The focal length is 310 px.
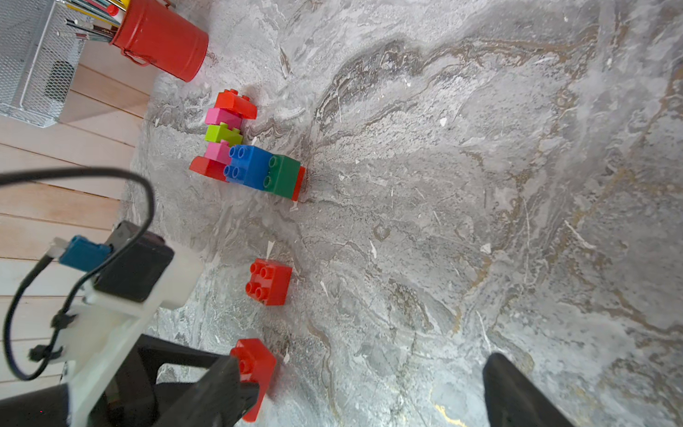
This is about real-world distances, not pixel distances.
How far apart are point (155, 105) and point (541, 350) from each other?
30.53 inches

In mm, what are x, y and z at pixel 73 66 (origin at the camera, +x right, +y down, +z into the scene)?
(-482, -251, 586)

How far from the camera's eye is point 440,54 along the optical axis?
224 mm

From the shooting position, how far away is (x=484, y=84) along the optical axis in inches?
7.74

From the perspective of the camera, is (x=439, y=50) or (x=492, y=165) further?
(x=439, y=50)

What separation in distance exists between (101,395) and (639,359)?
0.264m

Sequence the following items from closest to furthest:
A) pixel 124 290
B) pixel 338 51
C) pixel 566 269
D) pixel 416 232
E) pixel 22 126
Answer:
1. pixel 566 269
2. pixel 124 290
3. pixel 416 232
4. pixel 338 51
5. pixel 22 126

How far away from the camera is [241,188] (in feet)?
1.254

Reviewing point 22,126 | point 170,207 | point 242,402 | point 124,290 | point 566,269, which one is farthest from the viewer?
point 22,126

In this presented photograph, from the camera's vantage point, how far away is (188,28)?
530 millimetres

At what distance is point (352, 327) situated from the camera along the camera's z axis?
23.6cm

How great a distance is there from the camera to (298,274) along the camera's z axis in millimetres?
286

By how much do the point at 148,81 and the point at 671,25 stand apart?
0.861 m

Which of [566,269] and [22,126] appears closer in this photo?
[566,269]

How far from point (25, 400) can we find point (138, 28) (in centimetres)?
49.6

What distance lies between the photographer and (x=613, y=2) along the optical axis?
15.4 cm

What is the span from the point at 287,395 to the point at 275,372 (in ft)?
0.074

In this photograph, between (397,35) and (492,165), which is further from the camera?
(397,35)

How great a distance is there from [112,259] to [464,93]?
22.8cm

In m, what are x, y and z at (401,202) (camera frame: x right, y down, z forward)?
(0.045, -0.008, 0.225)

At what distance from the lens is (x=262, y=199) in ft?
1.139

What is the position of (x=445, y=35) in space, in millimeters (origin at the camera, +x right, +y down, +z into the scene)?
(79, -127, 224)

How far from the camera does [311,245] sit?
28.2 cm
